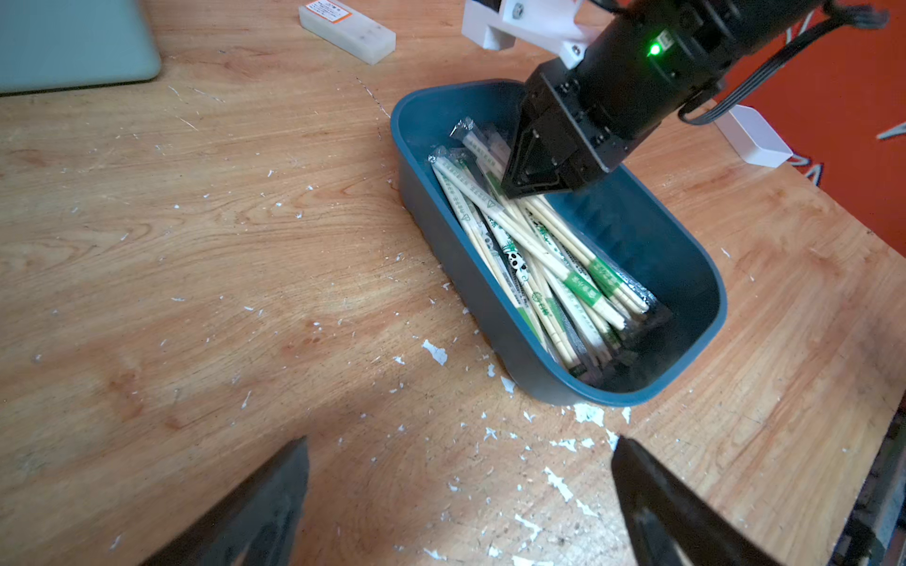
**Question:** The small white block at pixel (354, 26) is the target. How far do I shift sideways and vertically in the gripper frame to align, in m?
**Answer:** left 0.115 meters; up 0.160 meters

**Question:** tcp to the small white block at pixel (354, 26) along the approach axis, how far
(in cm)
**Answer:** 37.1 centimeters

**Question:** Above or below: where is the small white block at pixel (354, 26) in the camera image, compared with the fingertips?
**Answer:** above

